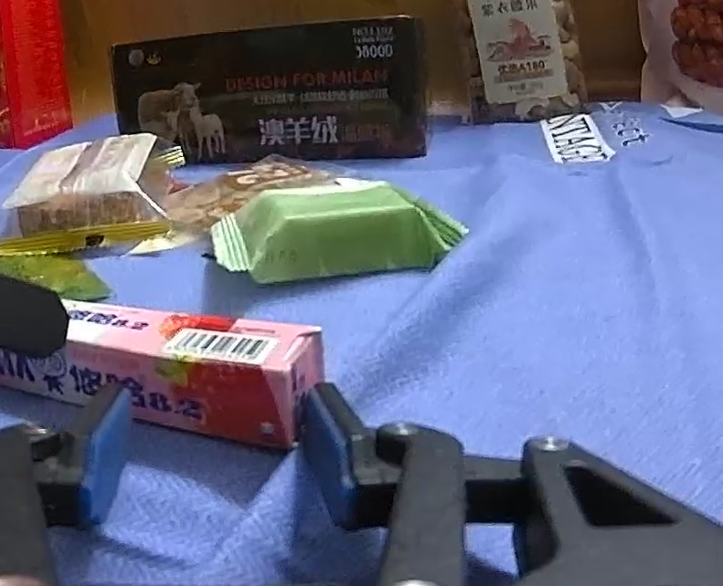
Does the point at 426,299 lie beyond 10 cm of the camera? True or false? True
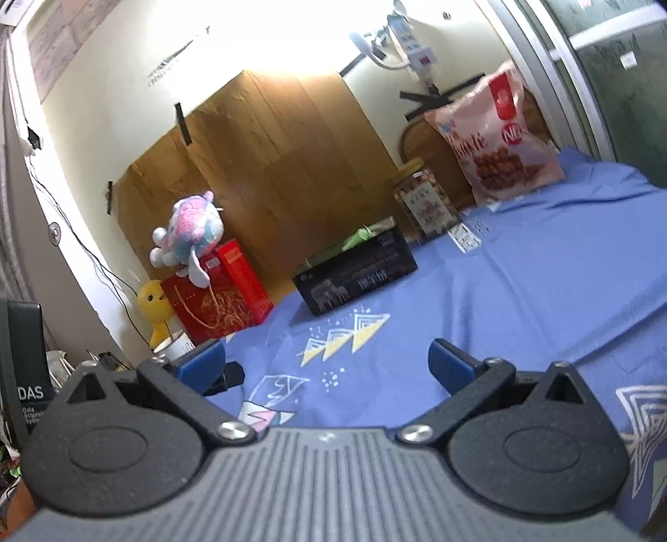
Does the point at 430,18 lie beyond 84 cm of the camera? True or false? False
